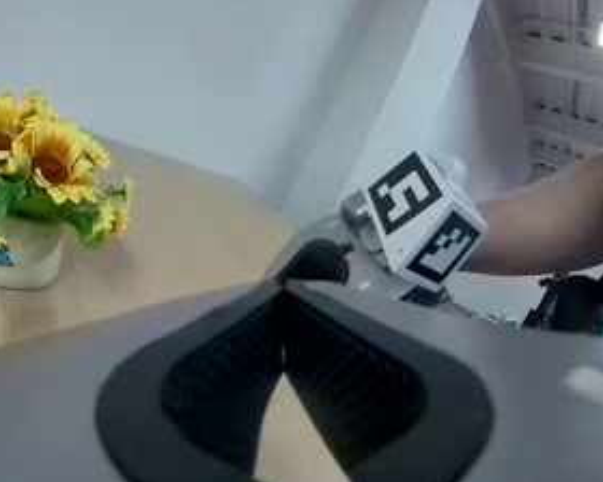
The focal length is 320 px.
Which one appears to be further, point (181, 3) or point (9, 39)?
point (181, 3)

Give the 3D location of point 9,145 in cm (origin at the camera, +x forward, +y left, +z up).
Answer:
(20.0, 24.0, 6.1)

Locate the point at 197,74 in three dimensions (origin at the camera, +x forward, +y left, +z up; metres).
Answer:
(0.874, 0.325, 0.504)

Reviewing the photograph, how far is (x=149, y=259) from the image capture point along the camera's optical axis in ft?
1.486

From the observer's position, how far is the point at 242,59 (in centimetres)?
94.0

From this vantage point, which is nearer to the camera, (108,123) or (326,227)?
(326,227)

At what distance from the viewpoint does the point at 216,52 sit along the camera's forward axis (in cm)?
87.1

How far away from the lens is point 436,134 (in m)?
2.171

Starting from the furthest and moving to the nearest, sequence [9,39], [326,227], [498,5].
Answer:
[498,5] > [9,39] > [326,227]

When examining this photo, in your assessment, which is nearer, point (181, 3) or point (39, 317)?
point (39, 317)

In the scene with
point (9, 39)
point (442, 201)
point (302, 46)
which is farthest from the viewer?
point (302, 46)

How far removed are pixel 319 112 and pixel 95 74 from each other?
2.971 ft

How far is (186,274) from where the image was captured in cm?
47.7

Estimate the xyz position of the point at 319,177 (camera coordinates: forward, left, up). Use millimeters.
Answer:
(1366, -80, 264)

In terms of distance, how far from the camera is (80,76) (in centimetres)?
66.8

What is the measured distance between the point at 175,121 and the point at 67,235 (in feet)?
2.190

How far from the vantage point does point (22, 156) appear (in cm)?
19.0

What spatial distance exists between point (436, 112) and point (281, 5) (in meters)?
0.972

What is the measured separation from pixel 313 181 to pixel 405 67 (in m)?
0.624

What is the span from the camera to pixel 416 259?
224mm

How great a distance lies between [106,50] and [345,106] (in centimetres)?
96.9

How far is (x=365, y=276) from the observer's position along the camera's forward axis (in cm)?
26.5

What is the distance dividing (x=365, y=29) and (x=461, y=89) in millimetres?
1294
